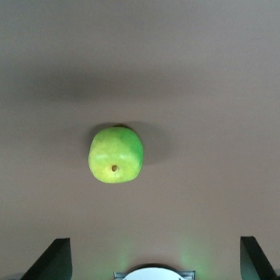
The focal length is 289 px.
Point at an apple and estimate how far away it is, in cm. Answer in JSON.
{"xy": [116, 153], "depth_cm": 38.4}
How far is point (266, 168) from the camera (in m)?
0.484
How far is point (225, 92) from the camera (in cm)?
40.7
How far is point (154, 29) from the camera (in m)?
0.358
